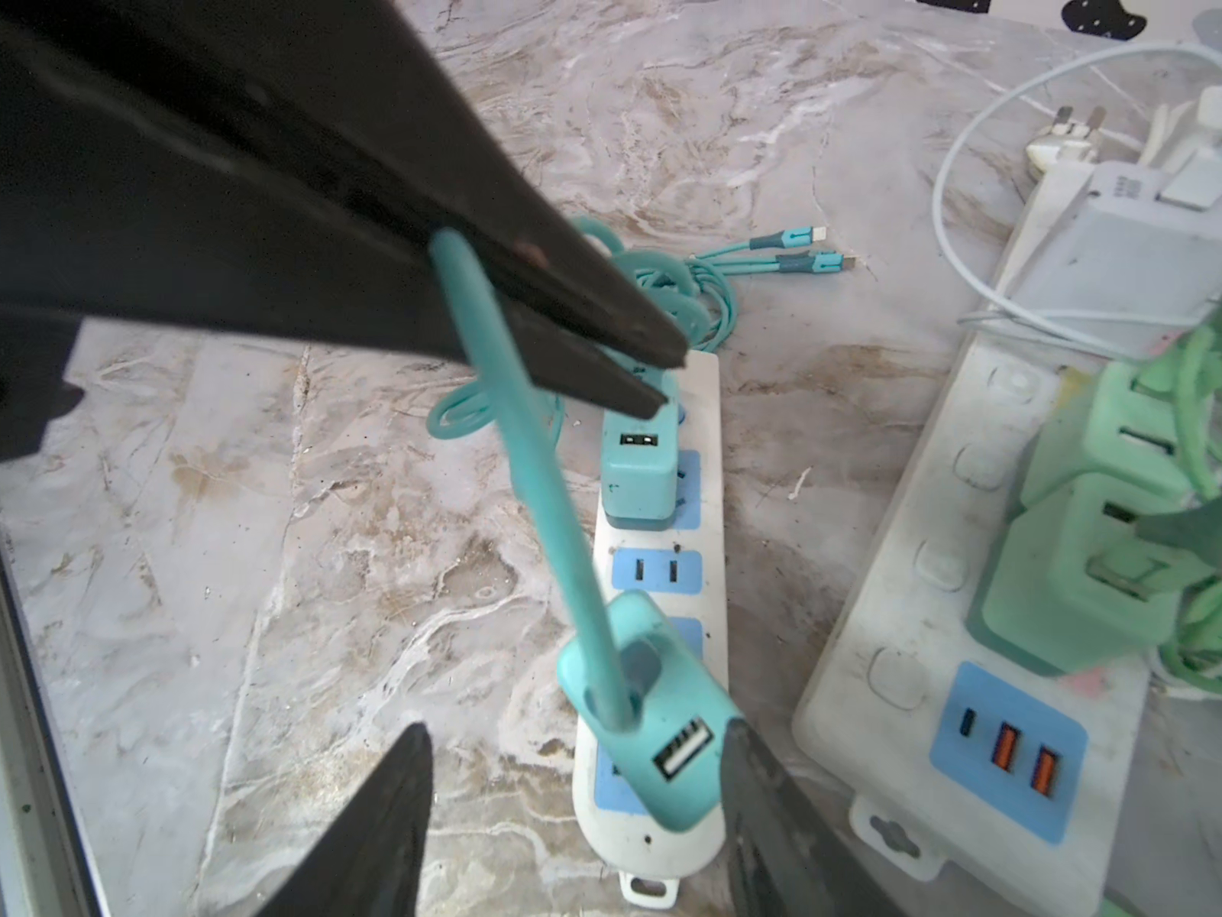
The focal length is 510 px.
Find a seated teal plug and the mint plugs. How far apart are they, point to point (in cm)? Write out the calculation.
Seated teal plug: at (638, 477), depth ≈ 17.0 cm
Mint plugs: at (1075, 588), depth ≈ 12.7 cm
Gap in the image plane ≈ 10.6 cm
Depth gap = 17.0 - 12.7 = 4.3 cm
Distance = √(gap in the image plane² + depth gap²) = √(10.6² + 4.3²) = 11.4 cm
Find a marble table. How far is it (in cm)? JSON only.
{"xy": [331, 515], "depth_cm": 26.6}
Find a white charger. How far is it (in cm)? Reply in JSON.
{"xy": [1132, 253], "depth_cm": 17.7}
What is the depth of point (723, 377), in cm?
26.7
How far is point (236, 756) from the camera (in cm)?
21.7
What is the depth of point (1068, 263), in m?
0.19
